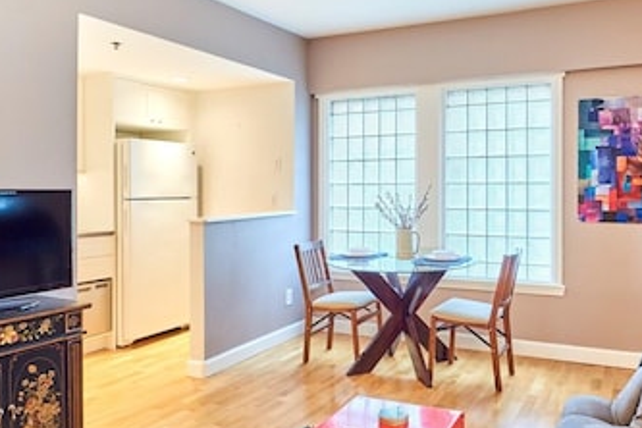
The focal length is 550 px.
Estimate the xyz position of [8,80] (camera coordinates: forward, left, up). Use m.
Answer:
(2.90, 1.51, 0.67)

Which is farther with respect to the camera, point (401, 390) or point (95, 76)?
point (95, 76)

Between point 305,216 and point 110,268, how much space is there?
169 centimetres

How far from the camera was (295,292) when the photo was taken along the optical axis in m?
5.07

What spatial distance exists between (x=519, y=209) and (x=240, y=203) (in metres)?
2.65

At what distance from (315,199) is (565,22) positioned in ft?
8.88

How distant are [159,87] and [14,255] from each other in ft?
9.56

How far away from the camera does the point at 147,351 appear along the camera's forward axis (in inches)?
189

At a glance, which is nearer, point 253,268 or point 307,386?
point 307,386

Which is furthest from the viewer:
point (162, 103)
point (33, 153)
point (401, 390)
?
point (162, 103)

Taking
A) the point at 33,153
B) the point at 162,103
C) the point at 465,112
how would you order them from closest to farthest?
the point at 33,153, the point at 465,112, the point at 162,103

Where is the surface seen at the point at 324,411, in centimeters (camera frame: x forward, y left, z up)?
(332, -5, -116)

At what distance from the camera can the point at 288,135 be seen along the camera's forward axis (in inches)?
198

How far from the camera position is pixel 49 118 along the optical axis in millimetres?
3076

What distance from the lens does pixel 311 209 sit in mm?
5288

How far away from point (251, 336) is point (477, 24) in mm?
3141

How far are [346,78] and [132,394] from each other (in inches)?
120

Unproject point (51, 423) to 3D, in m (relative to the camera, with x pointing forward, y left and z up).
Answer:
(2.69, 1.18, -0.93)

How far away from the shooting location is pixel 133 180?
490 centimetres

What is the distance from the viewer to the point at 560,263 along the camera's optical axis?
4067 millimetres

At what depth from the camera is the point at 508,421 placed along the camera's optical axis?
9.95 ft

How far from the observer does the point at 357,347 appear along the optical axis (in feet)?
13.5

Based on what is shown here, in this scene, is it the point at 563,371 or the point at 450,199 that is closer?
the point at 563,371
